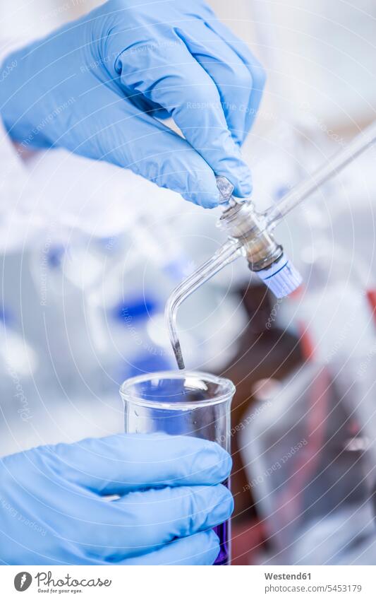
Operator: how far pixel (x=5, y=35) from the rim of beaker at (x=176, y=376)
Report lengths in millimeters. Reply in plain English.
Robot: Measured point to point, pixel (x=5, y=35) and the rim of beaker at (x=176, y=376) are 237 mm apart.
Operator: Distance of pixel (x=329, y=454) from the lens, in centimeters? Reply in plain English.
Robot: The distance between the lens and pixel (x=329, y=454) is 46.5 cm.
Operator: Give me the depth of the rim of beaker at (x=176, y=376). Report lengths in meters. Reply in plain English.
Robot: In this image, the depth of the rim of beaker at (x=176, y=376) is roughly 0.371 m.
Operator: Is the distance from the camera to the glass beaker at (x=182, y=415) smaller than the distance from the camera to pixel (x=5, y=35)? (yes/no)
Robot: Yes
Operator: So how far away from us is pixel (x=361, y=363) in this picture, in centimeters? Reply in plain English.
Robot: The distance between the lens and pixel (x=361, y=363) is 47.6 cm.
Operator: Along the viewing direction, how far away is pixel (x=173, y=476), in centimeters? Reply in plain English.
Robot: The camera sees pixel (x=173, y=476) at a depth of 37.1 cm.
